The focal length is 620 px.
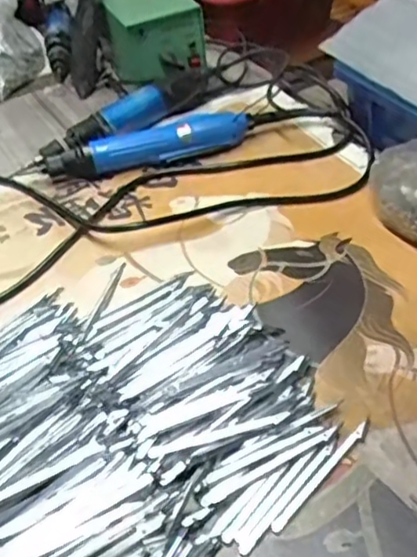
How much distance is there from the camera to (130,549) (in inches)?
12.77

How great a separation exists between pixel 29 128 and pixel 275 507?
56.4cm

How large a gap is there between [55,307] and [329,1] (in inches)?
38.26

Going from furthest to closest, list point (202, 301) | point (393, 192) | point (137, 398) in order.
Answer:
point (393, 192)
point (202, 301)
point (137, 398)

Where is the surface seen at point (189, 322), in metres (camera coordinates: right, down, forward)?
(-0.014, 0.032, 0.456)

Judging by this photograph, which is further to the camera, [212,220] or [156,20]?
[156,20]

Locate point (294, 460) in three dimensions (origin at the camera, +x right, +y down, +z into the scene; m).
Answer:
(0.053, 0.112, 0.387)

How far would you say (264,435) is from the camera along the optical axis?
0.394m

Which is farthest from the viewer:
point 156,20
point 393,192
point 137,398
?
point 156,20

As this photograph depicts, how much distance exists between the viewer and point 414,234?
1.671ft

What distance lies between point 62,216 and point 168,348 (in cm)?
22.6

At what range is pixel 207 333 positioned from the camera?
44.5 cm

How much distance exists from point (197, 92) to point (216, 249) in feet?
0.875

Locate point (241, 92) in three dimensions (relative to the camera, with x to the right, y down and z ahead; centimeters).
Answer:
(4.2, -23.3, 76.4)

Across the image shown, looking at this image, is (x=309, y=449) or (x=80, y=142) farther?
(x=80, y=142)

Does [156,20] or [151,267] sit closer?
[151,267]

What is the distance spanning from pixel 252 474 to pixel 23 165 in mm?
458

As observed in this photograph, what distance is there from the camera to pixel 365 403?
414mm

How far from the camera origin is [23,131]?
0.755 m

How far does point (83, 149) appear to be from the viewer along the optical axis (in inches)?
25.14

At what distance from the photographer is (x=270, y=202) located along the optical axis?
1.902 ft

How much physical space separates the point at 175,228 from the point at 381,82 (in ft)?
0.800

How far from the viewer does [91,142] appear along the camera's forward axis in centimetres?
64.4
